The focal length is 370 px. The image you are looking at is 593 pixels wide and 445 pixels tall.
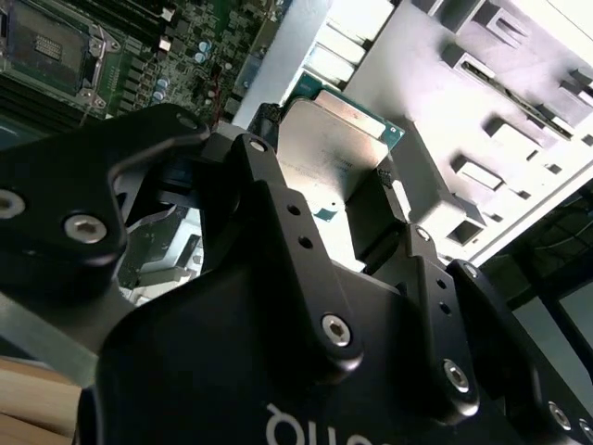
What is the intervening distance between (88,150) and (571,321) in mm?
1595

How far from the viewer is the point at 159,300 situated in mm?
66

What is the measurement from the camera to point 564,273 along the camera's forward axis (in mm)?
1627

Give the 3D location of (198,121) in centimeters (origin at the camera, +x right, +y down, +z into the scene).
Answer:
(-2.9, -3.0, 11.0)

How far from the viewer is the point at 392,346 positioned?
0.268 feet

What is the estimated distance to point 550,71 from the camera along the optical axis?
0.32m

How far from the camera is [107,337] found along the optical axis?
61 millimetres

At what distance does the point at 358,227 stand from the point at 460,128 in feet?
0.86

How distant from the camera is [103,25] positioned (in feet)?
0.94

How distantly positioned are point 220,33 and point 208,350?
0.29 m

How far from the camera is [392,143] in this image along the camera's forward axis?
14.7 cm

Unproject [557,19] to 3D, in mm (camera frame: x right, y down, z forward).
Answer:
(217, -166, 299)

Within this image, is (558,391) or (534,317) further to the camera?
(534,317)

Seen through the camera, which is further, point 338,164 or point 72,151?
point 338,164

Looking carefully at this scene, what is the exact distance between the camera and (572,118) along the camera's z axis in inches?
13.72

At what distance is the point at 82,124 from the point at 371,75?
0.27 m

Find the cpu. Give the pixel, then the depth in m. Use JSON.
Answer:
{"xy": [329, 153], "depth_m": 0.148}

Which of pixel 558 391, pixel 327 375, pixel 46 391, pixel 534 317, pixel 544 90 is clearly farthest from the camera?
pixel 534 317
